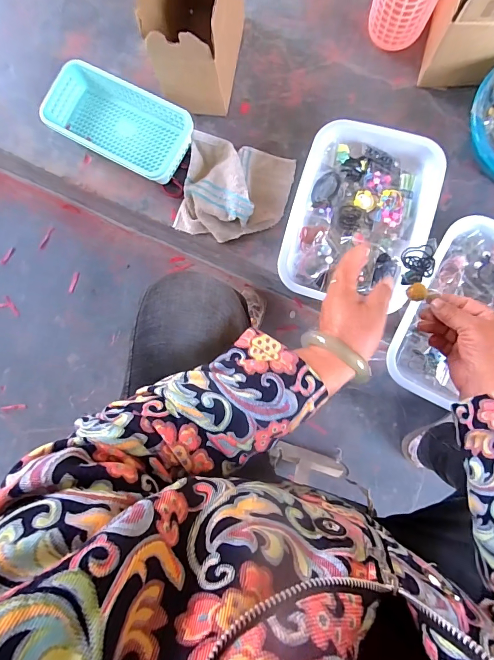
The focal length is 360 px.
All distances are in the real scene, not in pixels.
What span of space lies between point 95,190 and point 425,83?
0.620 m

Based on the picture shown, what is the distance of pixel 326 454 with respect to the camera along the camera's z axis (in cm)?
80.1

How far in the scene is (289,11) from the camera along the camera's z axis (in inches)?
27.07

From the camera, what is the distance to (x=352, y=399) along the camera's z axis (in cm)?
80.3

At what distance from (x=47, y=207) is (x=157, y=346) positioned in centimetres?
71.8

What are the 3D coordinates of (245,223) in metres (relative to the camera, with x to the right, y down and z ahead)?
(-0.002, -0.189, 0.647)

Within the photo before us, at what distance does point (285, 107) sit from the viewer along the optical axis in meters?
0.671

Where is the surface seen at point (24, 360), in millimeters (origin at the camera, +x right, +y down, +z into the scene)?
(-544, 75, 874)

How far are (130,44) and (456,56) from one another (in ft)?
1.893

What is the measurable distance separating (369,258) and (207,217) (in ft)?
0.950

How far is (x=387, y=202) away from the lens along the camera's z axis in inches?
23.35

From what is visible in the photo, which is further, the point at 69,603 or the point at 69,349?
the point at 69,349

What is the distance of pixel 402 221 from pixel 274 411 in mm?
439

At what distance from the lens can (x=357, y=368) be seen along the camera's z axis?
33.7cm

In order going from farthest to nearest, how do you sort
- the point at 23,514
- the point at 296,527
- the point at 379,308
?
the point at 379,308, the point at 296,527, the point at 23,514

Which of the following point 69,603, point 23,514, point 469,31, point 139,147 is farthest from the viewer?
point 139,147

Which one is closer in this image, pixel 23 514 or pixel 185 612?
pixel 185 612

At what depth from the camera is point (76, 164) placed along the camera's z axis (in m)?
0.697

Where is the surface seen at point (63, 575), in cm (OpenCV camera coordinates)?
(-8.0, 10.8, 15.5)

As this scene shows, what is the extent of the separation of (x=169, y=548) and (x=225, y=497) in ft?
0.186

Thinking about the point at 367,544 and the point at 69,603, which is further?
the point at 367,544

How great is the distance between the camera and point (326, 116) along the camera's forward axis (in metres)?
0.664

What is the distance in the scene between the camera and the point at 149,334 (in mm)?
358
